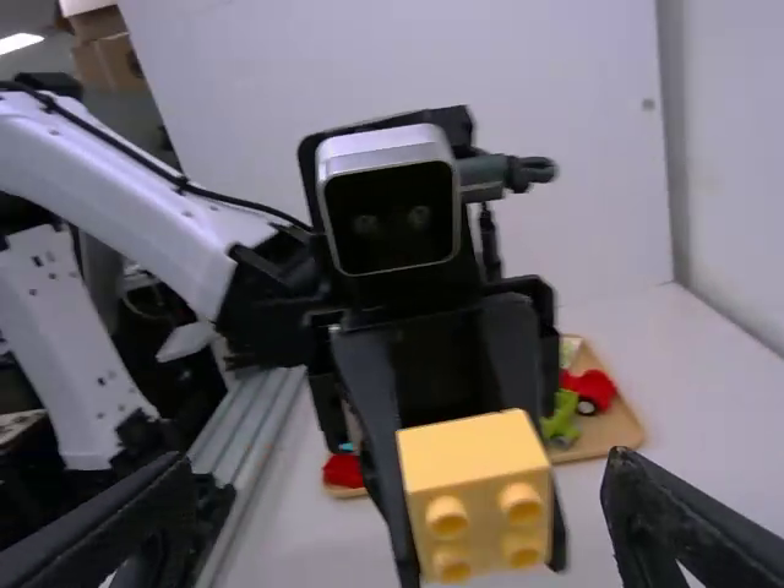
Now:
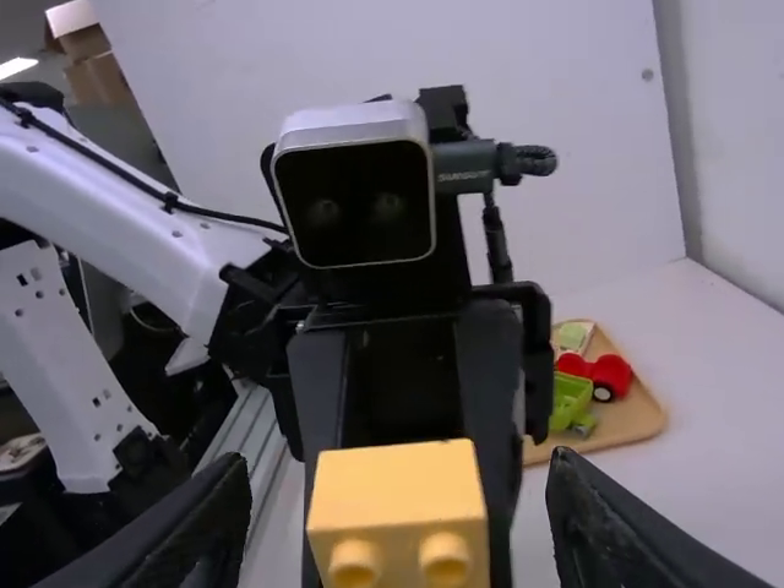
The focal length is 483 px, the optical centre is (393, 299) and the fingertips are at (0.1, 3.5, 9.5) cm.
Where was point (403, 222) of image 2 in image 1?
[429, 230]
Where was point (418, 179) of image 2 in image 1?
[444, 193]
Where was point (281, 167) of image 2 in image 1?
[330, 189]
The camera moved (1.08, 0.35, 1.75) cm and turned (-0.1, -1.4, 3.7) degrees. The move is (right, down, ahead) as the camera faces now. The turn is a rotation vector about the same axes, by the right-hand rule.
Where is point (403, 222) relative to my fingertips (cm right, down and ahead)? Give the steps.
Same point in image 1: (429, 230)
Lens distortion: small
Corrected for the turn = (429, 230) rotated by (0.1, 1.4, -3.7) degrees = (436, 226)
Disparity in x = 436 − 403 = 33 px
Pixels from centre = 436 − 393 = 43 px
Depth = (focal length × move right − pixels from centre × move ahead) ÷ disparity = (483 × 1.08 − 43 × 1.75) ÷ 33 = (521.64 − 75.25) ÷ 33 = 446.39 ÷ 33 = 13.5 cm
Right of the camera = (x − centre x) × depth ÷ focal length = (403 − 393) × 13.5 ÷ 483 = 0.3 cm
Down from the camera = (y − centre y) × depth ÷ focal length = (222 − 299) × 13.5 ÷ 483 = -2.2 cm
From the fingertips = (right, down, depth) − fingertips = (0.3, -2.2, 13.5) − (0.1, 3.5, 9.5) = (0.2, -5.7, 4.0) cm
Would the fingertips close on that exact spot? no
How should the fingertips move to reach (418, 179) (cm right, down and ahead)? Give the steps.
Same point in image 1: (444, 193)
Lens distortion: small
Corrected for the turn = (444, 193) rotated by (0.1, 1.4, -3.7) degrees = (449, 188)
Disparity in x = 449 − 418 = 31 px
Pixels from centre = 449 − 393 = 56 px
Depth = (focal length × move right − pixels from centre × move ahead) ÷ disparity = (483 × 1.08 − 56 × 1.75) ÷ 31 = (521.64 − 98) ÷ 31 = 423.64 ÷ 31 = 13.7 cm
Right of the camera = (x − centre x) × depth ÷ focal length = (418 − 393) × 13.7 ÷ 483 = 0.7 cm
Down from the camera = (y − centre y) × depth ÷ focal length = (179 − 299) × 13.7 ÷ 483 = -3.4 cm
From the fingertips = (right, down, depth) − fingertips = (0.7, -3.4, 13.7) − (0.1, 3.5, 9.5) = (0.6, -6.9, 4.2) cm
Would the fingertips close on that exact spot? no
